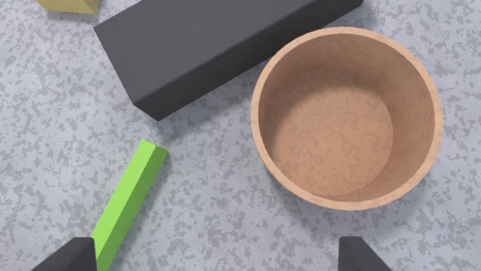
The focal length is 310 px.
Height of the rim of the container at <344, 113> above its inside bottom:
4.4 cm
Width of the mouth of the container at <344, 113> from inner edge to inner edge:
8.9 cm
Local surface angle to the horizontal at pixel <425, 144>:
89°
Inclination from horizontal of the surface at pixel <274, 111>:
0°
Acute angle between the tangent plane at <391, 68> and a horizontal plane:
88°
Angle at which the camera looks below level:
79°
